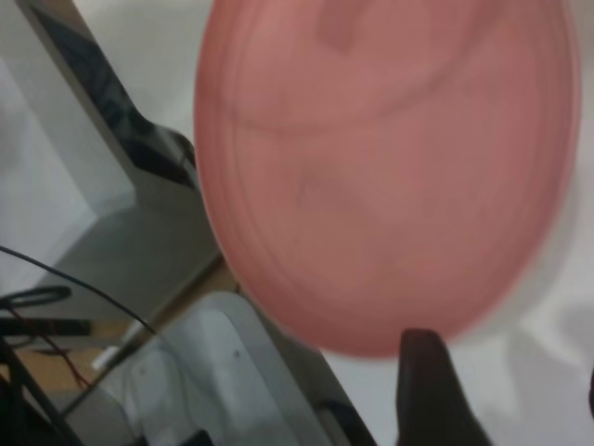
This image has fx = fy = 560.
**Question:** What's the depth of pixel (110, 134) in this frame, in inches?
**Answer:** 46.8 inches, roughly.

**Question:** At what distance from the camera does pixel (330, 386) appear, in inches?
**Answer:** It's about 33.7 inches away.

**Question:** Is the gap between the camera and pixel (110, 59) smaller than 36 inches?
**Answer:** Yes

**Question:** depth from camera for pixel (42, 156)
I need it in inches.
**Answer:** Depth: 45.0 inches.

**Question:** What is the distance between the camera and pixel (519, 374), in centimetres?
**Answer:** Depth: 32.1 centimetres.

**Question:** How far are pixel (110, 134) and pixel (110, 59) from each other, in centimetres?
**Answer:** Looks like 71.2 centimetres.

